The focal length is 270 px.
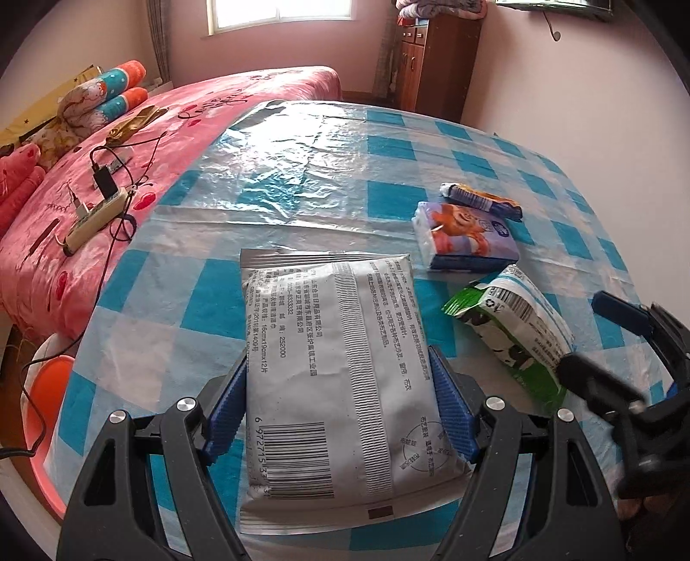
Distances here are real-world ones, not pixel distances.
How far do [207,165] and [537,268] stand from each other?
1.138ft

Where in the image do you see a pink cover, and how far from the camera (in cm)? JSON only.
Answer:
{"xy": [176, 147], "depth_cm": 51.5}

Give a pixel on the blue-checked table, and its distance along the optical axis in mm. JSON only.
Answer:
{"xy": [301, 172], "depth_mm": 240}

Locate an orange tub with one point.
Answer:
(43, 397)

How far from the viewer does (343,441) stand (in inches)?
3.28

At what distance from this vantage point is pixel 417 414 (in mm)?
91

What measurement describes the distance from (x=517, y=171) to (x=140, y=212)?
0.624m

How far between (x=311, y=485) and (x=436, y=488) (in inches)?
2.00

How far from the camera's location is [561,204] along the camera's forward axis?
0.269 meters

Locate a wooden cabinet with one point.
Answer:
[431,56]

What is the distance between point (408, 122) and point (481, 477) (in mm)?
427

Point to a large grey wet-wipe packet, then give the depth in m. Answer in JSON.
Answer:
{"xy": [340, 379], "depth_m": 0.097}

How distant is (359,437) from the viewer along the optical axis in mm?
85

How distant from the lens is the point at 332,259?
0.462 feet

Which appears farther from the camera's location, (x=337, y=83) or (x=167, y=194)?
(x=337, y=83)

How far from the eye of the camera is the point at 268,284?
0.405 ft

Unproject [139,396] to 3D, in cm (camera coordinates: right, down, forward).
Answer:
(-12.0, 6.8, 11.2)

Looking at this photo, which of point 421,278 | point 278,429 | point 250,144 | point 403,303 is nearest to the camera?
point 278,429

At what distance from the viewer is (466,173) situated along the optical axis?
270 millimetres

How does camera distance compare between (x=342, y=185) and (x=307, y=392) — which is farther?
(x=342, y=185)

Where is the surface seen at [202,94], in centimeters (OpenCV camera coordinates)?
(-67.0, -90.5, 90.6)

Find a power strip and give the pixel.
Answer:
(95,215)

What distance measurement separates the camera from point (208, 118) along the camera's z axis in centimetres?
61.8
